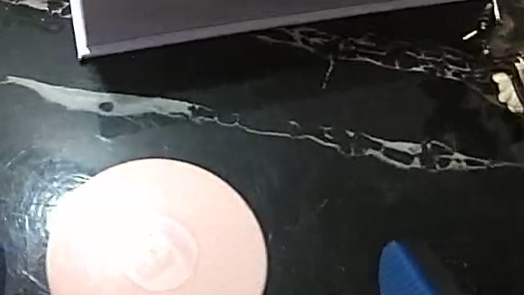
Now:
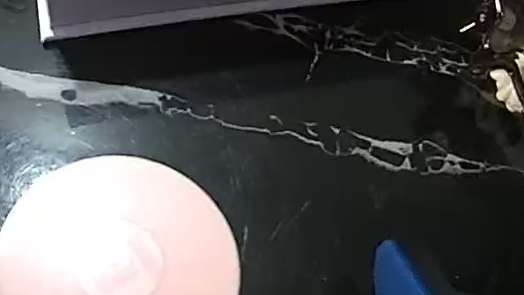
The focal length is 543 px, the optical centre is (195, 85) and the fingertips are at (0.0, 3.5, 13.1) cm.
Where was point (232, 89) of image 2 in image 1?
[254, 98]
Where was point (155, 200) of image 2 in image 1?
[188, 197]
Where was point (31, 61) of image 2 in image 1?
[69, 77]
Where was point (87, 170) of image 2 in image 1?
[125, 173]
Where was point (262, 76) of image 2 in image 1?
[282, 85]
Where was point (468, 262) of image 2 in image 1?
[476, 251]
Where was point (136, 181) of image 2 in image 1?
[171, 181]
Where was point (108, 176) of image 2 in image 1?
[144, 177]
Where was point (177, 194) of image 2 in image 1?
[208, 191]
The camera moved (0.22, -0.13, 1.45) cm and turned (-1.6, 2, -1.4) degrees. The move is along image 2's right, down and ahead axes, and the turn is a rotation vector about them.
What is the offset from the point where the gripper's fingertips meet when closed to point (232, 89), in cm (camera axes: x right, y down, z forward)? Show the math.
In image 1: (254, 98)
Lens distortion: small
With the camera's turn undone = (254, 98) rotated by (1.6, -2, 1.4) degrees = (235, 84)
Shift in y = 84 − 89 = -5 px, too small to triangulate
Depth ≈ 15.1 cm
Right of the camera = (x − centre x) × depth / focal length = (232 − 195) × 15.1 / 543 = 1.0 cm
Down from the camera = (y − centre y) × depth / focal length = (89 − 85) × 15.1 / 543 = 0.1 cm
From the fingertips = (right, down, depth) − fingertips = (1.0, 0.1, 15.1) − (0.0, 3.5, 13.1) = (1.0, -3.4, 2.0) cm
Is that point where the fingertips would close? no
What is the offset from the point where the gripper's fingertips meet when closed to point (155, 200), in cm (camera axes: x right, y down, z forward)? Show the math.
In image 1: (188, 197)
Lens distortion: small
With the camera's turn undone = (188, 197) rotated by (1.6, -2, 1.4) degrees = (167, 181)
Shift in y = 181 − 200 = -19 px
Pixels from centre = 181 − 85 = 96 px
Depth = (focal length × move down − pixels from centre × move ahead) / shift = (543 × (-0.13) − 96 × 1.45) / (-19) = (-70.59 − 139.2) / (-19) = -209.79 / (-19) = 11.0 cm
Right of the camera = (x − centre x) × depth / focal length = (155 − 195) × 11.0 / 543 = -0.8 cm
Down from the camera = (y − centre y) × depth / focal length = (200 − 85) × 11.0 / 543 = 2.3 cm
From the fingertips = (right, down, depth) − fingertips = (-0.8, 2.3, 11.0) − (0.0, 3.5, 13.1) = (-0.8, -1.2, -2.1) cm
Is that point where the fingertips would close? maybe
